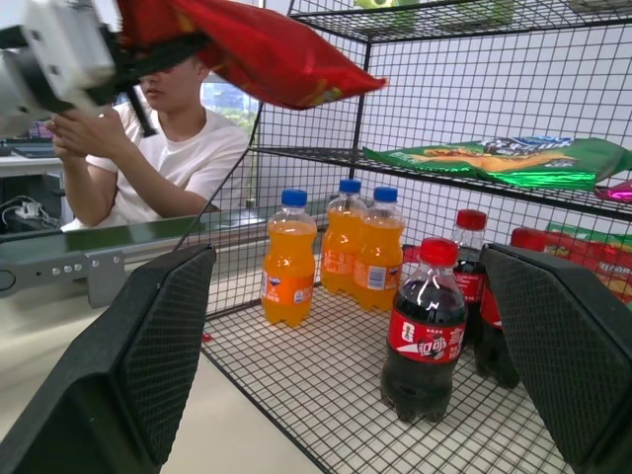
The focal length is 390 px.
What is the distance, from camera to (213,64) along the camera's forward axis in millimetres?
265

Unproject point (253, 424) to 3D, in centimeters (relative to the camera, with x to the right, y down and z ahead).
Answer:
(-4.8, 15.5, 32.0)

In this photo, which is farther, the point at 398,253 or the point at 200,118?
the point at 200,118

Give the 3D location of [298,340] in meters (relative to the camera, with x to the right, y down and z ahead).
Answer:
(-0.014, 0.117, 0.442)

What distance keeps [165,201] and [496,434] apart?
0.748 metres

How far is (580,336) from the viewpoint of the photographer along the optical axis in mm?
66

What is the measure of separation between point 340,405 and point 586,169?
26.9 centimetres

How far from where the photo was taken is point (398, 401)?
33.3 centimetres

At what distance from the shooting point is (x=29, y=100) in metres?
0.256

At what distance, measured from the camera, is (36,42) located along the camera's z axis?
224mm

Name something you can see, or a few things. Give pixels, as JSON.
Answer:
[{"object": "seated person", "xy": [162, 164]}]

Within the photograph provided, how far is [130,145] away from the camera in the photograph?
0.786 metres

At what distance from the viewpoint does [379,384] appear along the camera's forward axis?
381 millimetres

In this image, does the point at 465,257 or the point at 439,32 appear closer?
the point at 465,257

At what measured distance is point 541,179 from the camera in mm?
278

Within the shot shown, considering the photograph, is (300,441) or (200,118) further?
(200,118)

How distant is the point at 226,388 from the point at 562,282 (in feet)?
1.108
